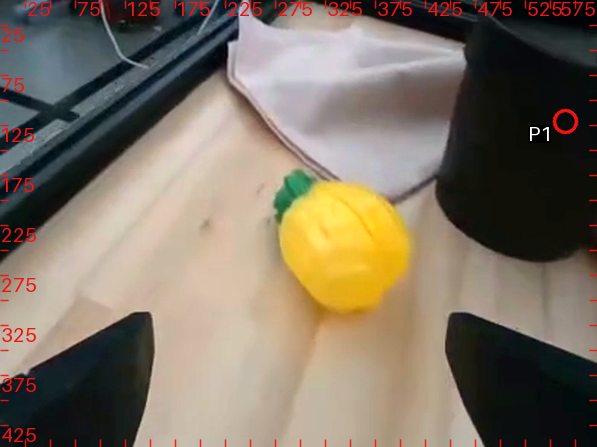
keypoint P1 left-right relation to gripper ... Right.
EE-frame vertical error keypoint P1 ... Up by 1.7 inches.
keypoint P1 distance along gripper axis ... 3.7 inches.
